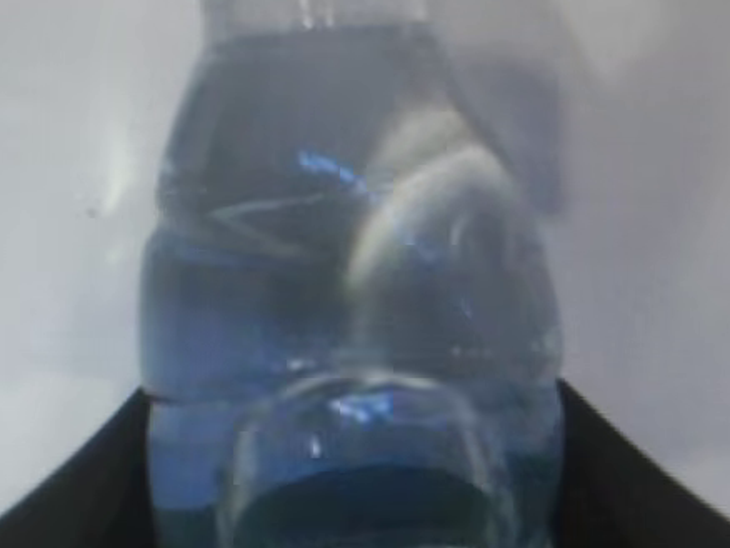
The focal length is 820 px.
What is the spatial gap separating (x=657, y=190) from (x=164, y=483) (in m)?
0.094

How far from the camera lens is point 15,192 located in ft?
0.436

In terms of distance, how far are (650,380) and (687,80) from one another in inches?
2.06

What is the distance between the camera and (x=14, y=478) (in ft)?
0.471

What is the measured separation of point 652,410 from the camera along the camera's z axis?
150 millimetres

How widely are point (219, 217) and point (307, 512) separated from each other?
55 mm

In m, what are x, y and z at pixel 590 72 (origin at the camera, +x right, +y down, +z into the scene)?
(0.038, -0.034, 0.136)

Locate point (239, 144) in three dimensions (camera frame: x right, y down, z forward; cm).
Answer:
(-2.1, -2.1, 13.3)

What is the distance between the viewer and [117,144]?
0.132 meters

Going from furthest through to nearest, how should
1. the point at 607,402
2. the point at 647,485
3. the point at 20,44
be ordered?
the point at 607,402
the point at 20,44
the point at 647,485

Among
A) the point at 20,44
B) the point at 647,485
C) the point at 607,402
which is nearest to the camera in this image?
the point at 647,485

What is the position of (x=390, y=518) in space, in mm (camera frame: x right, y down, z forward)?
(3, 27, 92)

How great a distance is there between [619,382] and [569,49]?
5.9cm

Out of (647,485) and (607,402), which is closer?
(647,485)

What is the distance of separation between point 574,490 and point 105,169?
3.41 inches

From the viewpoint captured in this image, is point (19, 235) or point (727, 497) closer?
point (19, 235)

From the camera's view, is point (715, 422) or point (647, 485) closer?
point (647, 485)

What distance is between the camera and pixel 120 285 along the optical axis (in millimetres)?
138

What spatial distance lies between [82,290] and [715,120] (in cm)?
11.1

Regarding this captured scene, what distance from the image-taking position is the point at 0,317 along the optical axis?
0.137m

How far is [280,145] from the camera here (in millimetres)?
133

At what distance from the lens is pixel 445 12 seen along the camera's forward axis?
0.132 m

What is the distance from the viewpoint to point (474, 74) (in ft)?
0.441
